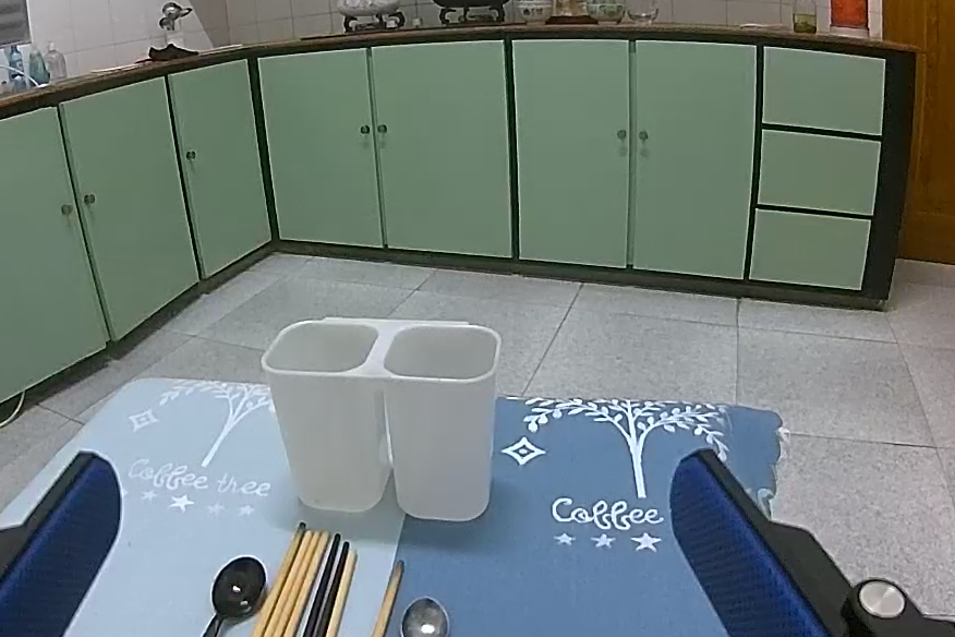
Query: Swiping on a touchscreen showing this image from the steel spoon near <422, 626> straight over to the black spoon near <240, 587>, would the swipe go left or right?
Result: left
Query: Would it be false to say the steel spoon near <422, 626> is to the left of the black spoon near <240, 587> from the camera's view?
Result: yes
